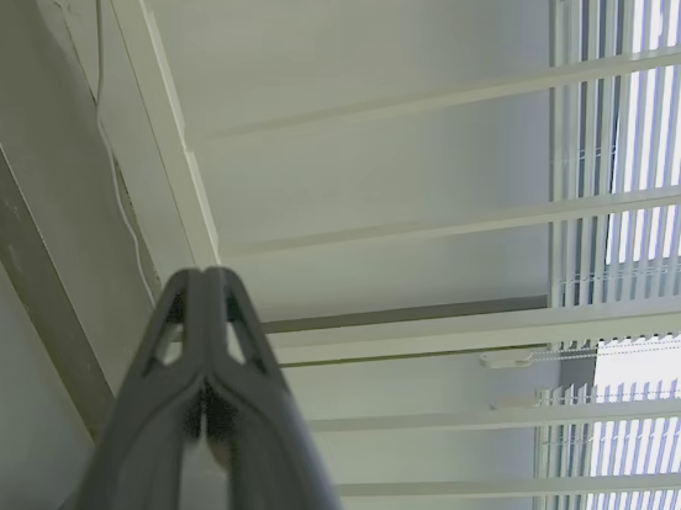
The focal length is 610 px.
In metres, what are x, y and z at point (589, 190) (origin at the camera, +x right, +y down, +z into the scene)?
(0.336, -0.091, 0.946)

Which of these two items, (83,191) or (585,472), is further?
(585,472)

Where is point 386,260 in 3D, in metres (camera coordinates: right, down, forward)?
(0.078, 0.009, 1.142)

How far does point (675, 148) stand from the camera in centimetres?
92.7

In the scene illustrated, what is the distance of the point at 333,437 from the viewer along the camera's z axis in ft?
3.822

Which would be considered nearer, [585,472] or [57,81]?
[57,81]

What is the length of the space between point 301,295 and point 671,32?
0.680 metres

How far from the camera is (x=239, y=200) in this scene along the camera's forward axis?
110.2 cm

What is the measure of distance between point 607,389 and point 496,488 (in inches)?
10.37

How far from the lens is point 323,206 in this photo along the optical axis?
44.07 inches

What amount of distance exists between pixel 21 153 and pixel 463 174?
72.2 centimetres

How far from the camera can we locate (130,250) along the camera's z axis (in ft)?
3.258

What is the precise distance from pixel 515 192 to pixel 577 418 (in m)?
0.388

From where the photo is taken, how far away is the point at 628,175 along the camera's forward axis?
3.073ft

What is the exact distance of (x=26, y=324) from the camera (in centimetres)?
75.9

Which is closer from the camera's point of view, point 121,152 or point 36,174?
point 36,174

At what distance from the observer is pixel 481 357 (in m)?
1.102

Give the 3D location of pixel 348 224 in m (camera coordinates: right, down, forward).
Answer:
(0.011, -0.056, 1.140)

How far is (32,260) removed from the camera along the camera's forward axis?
71.7cm

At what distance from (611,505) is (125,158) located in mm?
1095

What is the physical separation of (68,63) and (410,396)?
0.858 metres
